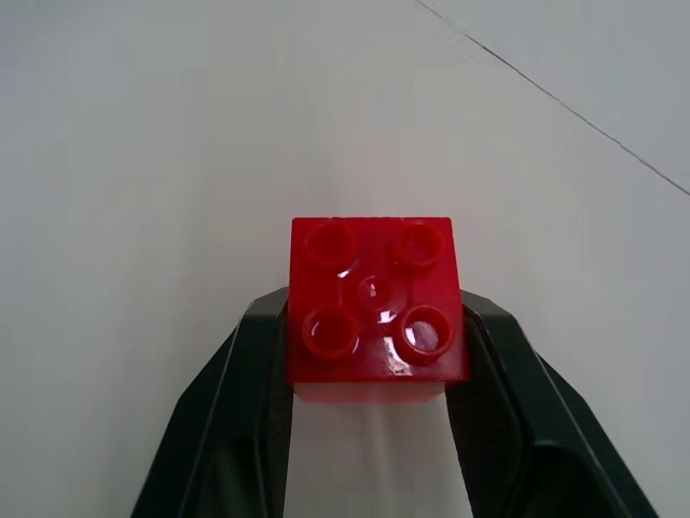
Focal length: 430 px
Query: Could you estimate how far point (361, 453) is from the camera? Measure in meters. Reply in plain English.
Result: The z-distance from the camera to point (361, 453) is 0.102 meters.
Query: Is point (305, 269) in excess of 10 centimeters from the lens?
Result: no
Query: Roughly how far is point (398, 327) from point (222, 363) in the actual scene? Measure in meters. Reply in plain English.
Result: In the real scene, point (398, 327) and point (222, 363) are separated by 0.029 meters, point to point.
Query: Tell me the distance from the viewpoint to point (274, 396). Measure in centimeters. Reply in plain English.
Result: Along the camera's viewing axis, point (274, 396) is 6.3 centimeters out.
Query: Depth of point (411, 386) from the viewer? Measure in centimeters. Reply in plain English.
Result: Looking through the camera, point (411, 386) is about 7.8 centimeters away.
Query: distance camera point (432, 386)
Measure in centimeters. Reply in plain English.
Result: In camera coordinates, point (432, 386) has a depth of 7.8 centimeters.
